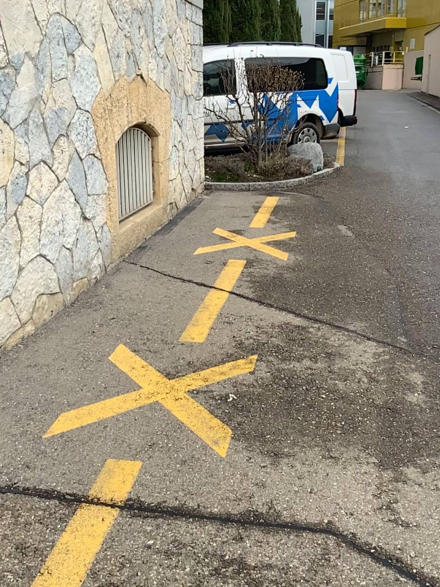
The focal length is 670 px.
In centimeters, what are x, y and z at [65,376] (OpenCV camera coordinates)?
(-79, 42, 340)

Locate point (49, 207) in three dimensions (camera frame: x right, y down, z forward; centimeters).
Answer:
(-104, -52, 406)

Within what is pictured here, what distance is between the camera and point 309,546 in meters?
2.24

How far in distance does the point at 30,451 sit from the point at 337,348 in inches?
71.1

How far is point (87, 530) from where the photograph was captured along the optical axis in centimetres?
231

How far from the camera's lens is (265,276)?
4970 millimetres

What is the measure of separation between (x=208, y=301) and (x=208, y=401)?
4.46 feet

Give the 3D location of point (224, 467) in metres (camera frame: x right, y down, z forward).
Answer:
(0.02, 0.69, 2.66)

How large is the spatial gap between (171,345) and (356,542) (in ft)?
5.91

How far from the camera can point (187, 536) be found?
7.50 ft

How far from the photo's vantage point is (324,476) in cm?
261

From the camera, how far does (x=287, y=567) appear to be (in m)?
2.15

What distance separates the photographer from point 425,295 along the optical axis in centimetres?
466

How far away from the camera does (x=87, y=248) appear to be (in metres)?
4.76

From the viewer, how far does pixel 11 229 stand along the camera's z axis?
3613 millimetres

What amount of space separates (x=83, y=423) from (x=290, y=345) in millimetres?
1352
